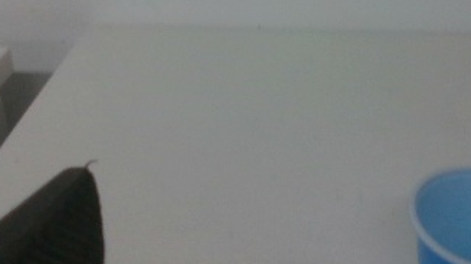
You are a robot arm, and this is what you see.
What vertical correction in the tool frame aligns the tool tip with the cup located at column 457, row 234, in cm? Return JSON. Count down as positive.
Answer: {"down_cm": 13.3}
Still short of the cup located at column 457, row 234 after the jaws advance 30 centimeters straight ahead? Return JSON.
Answer: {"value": false}
How far is the cup located at column 457, row 234 laterally from where the fingertips are, in cm? Return JSON. Count right as positive.
Answer: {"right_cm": 8.2}
